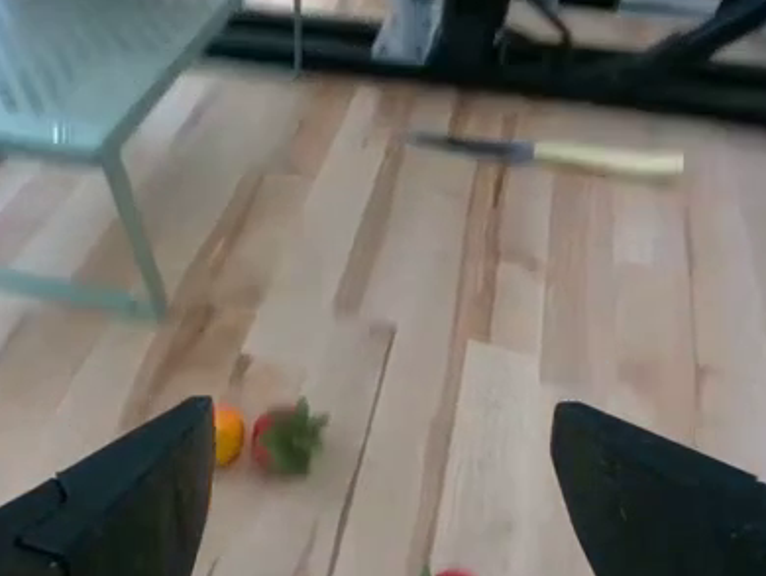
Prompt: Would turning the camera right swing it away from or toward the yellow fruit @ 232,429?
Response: away from

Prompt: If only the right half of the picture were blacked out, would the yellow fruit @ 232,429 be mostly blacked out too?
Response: no

